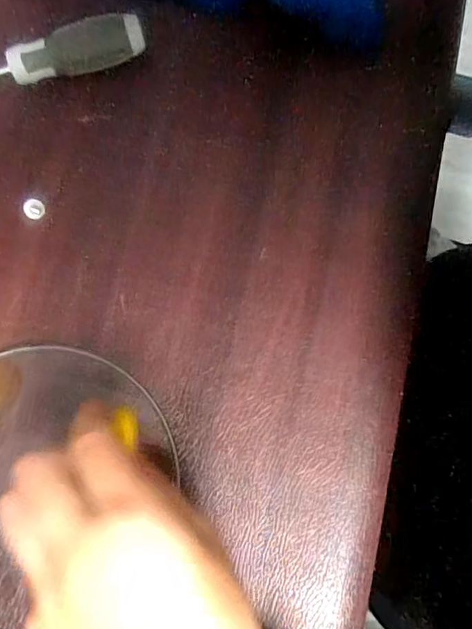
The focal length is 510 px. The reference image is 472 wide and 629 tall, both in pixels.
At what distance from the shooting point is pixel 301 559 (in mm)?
274

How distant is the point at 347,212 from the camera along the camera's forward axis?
0.332 m

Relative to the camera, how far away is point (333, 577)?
0.271 meters

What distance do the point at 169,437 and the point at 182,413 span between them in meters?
0.015

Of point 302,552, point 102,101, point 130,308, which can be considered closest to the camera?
point 302,552

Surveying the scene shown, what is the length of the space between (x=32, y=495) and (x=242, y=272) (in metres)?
0.181

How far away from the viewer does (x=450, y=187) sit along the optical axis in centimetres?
119.0

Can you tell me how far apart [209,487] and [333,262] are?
0.508 ft

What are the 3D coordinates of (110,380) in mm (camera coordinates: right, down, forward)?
(-74, 39, 296)

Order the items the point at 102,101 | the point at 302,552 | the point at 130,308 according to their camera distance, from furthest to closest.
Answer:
the point at 102,101 → the point at 130,308 → the point at 302,552

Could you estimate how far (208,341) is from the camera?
0.305 m

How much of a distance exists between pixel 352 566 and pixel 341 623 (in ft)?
0.095

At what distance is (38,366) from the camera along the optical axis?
0.300 metres

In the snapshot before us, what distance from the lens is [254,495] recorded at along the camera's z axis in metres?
0.283

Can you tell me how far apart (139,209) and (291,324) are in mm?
122

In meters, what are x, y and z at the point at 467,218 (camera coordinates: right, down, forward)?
(0.541, -0.222, 1.227)

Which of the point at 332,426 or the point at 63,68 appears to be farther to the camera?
the point at 63,68

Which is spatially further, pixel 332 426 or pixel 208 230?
pixel 208 230

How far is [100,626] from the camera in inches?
6.65

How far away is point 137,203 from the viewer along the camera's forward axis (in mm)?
331

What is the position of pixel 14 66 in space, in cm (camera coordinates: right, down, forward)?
(-14.0, -15.6, 32.8)

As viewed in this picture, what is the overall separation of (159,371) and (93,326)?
0.049m

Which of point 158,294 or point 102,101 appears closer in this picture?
point 158,294
